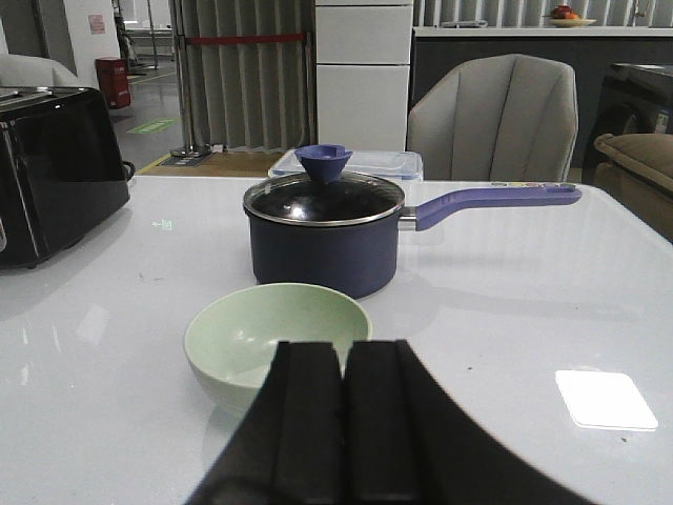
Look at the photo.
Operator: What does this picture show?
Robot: It shows a robot gripper's view of a white table holding a lidded saucepan, a pale green bowl and a black appliance, with furniture behind.
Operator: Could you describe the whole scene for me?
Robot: A dark blue saucepan with a lid and a purple handle sits on a white table, with a pale green bowl in front of it. A black appliance stands on the left, a clear plastic container is behind the pan, and a white square lies on the right. In the background there are a grey upholstered chair, a white cabinet and a curtain, and the dark gripper reaches in from the bottom.
Operator: Of the two, pixel (595, 449) and the saucepan located at (324, 236), which is closest to the camera? Use a full sentence.
Robot: Between pixel (595, 449) and the saucepan located at (324, 236), the one more in the foreground is pixel (595, 449).
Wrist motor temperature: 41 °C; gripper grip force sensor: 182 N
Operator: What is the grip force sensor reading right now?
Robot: It reads 182 N.
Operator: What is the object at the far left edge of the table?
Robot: It looks like a black toaster.
